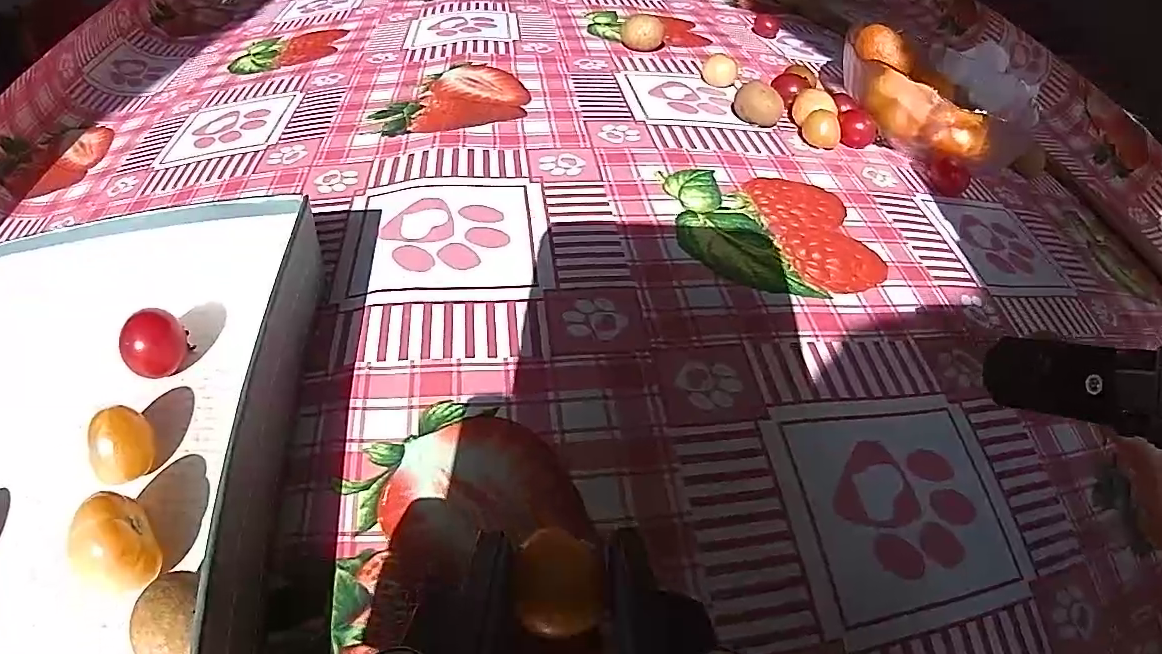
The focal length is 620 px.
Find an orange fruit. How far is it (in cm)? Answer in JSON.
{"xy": [557, 588], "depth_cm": 11.2}
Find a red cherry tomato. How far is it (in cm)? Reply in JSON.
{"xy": [152, 335], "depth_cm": 15.3}
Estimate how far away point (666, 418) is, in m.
0.166
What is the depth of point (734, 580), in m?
0.136
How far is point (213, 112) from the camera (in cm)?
29.1
